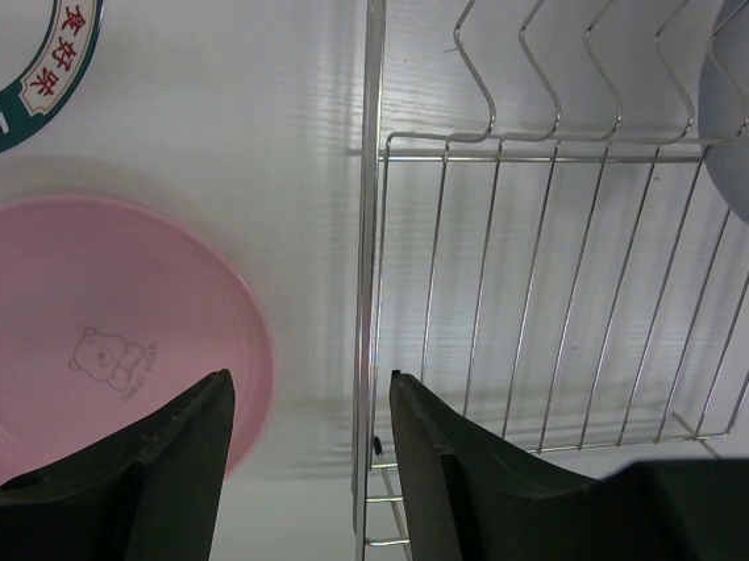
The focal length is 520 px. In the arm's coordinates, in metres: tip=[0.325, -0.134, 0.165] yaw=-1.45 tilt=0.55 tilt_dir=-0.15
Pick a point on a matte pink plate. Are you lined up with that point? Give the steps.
Matte pink plate: pixel (66, 315)
Spot straight below the gripper: (274, 259)
Gap right in the image ≈ -0.117 m
Gap up in the image ≈ -0.027 m
Image right, in the arm's axes = (cos(yaw), sin(yaw)) = (cos(-1.45), sin(-1.45)) = (0.121, -0.993)
Image up, in the arm's axes = (-sin(yaw), cos(yaw)) = (0.993, 0.121)
Move = gap right * image right + gap up * image up = -0.117 * (0.121, -0.993) + (-0.027) * (0.993, 0.121) = (-0.041, 0.113) m
New position = tip + move = (0.325, -0.134) + (-0.041, 0.113) = (0.284, -0.021) m
Distance to move = sqrt((-0.041)^2 + 0.113^2) = 0.120 m
Lined up (within 0.02 m)? 0.120 >= 0.02, so no
